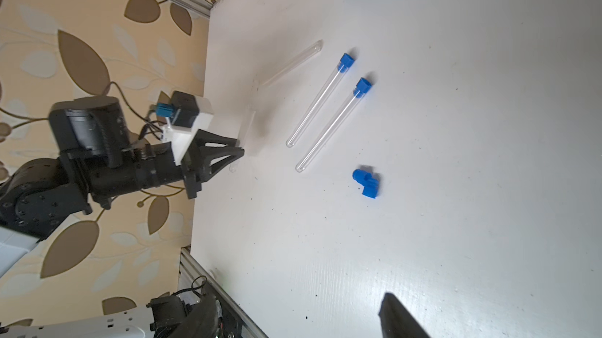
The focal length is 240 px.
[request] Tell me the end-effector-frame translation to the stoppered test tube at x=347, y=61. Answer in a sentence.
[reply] The hand-frame displacement from the fingertips to the stoppered test tube at x=347, y=61 is 6.8 cm to the right, 6.5 cm up and 28.9 cm forward.
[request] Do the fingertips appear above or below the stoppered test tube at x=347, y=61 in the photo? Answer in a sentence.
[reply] In the photo, the fingertips are below the stoppered test tube at x=347, y=61.
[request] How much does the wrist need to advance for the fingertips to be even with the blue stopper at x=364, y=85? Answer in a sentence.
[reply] The approach depth from the fingertips to the blue stopper at x=364, y=85 is about 24.9 cm.
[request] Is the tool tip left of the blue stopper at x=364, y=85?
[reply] yes
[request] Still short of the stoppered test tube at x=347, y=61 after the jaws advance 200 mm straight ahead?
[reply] yes
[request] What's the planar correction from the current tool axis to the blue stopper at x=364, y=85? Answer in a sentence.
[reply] To line the gripper up with the blue stopper at x=364, y=85 in its own frame, it should move 8.4 cm to the right and 4.2 cm up.
